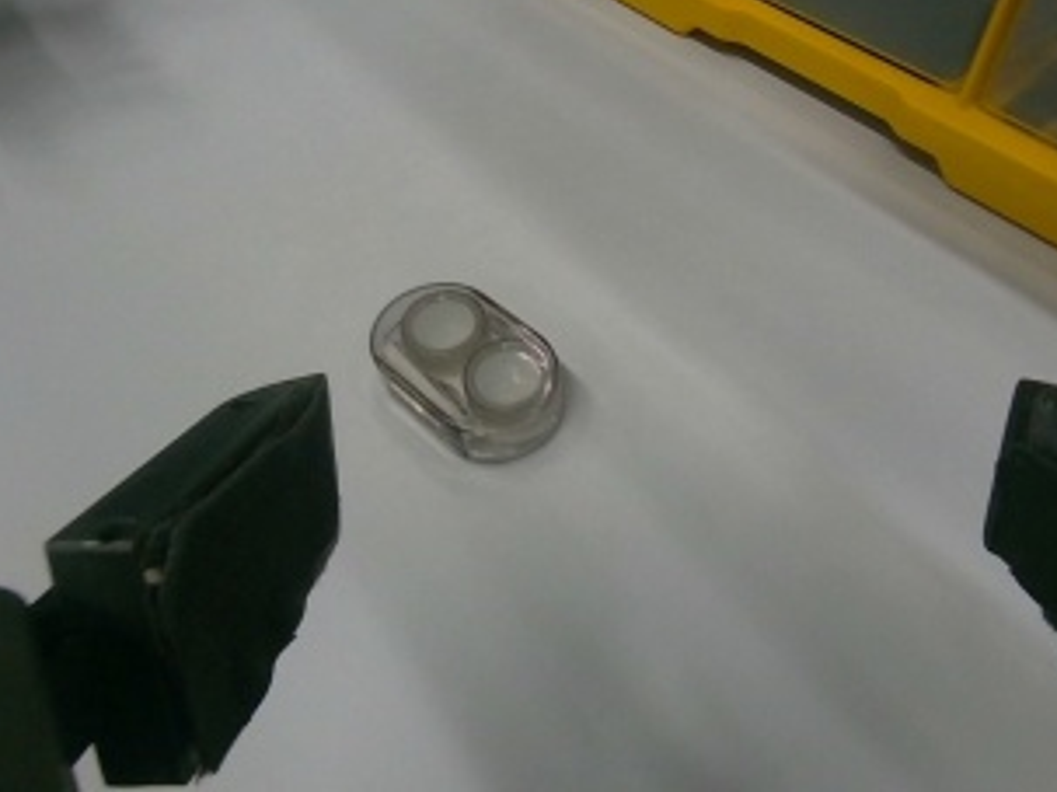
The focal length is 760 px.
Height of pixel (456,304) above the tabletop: 1.9 cm
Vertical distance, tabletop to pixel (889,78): 2.5 cm
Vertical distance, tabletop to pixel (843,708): 0.0 cm
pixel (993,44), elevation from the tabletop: 5.1 cm
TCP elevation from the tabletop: 9.9 cm
